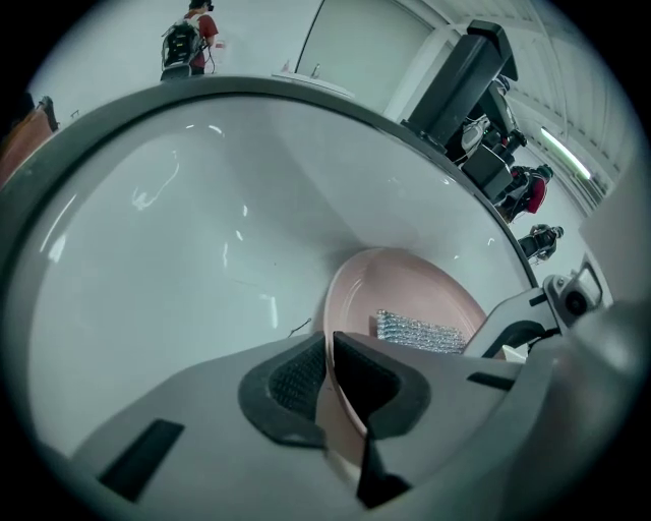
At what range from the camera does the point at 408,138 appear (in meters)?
0.105

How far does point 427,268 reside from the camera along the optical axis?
148 mm

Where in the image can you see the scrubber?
[420, 332]

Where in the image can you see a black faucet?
(464,77)
